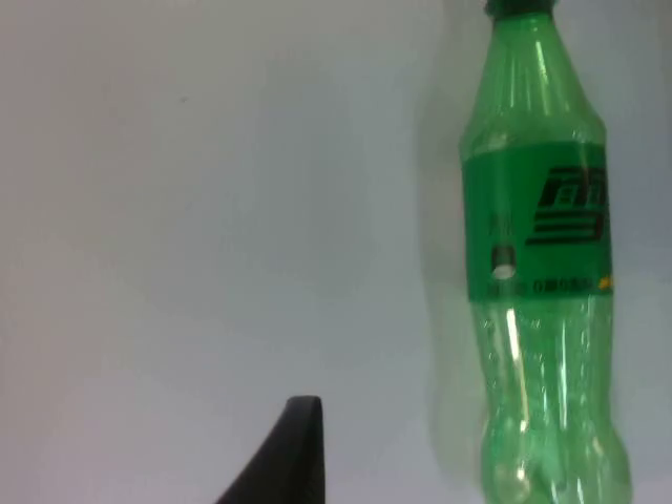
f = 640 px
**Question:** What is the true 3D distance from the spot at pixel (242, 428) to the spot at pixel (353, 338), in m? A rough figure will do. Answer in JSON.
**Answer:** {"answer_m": 0.06}

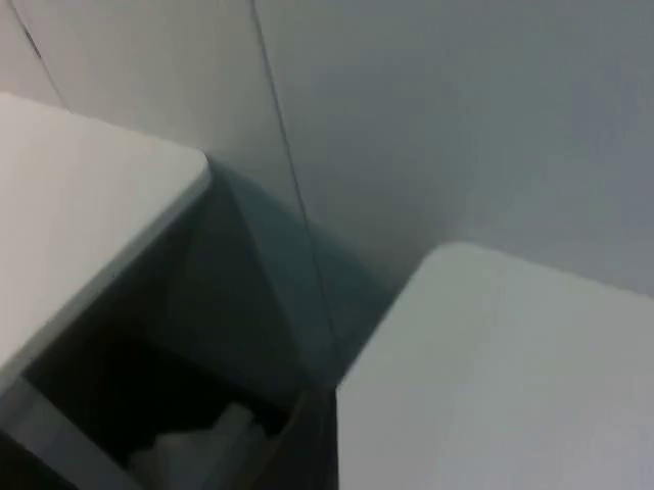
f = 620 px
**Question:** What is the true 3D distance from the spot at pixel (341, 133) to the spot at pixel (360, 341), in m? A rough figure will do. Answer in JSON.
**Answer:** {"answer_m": 0.40}

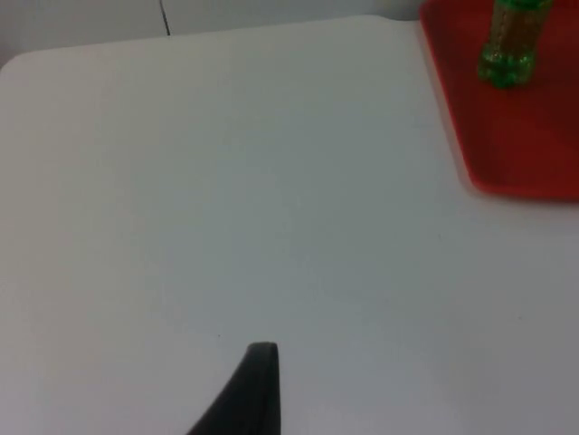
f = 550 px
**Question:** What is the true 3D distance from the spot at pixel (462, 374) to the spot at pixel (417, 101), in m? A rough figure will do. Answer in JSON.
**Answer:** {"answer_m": 0.32}

